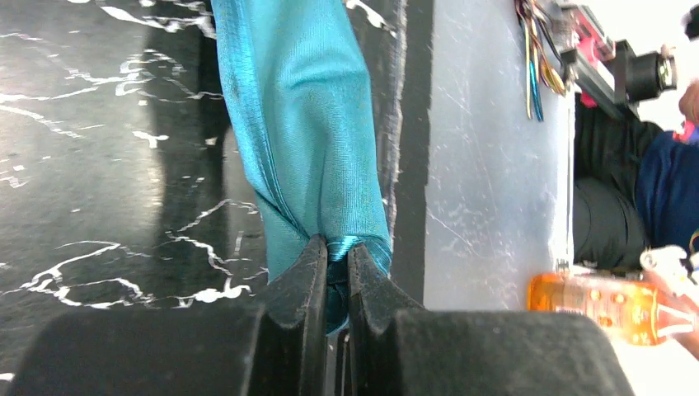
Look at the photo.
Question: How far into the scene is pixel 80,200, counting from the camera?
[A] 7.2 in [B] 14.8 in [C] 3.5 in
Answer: A

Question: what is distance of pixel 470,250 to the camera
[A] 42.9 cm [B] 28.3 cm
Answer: A

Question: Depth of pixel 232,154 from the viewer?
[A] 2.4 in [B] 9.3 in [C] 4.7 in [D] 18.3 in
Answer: B

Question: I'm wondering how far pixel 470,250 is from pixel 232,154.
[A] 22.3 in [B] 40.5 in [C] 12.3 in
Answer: C

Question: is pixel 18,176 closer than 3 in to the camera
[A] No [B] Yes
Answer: A

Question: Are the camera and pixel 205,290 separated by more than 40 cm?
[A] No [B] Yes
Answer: A

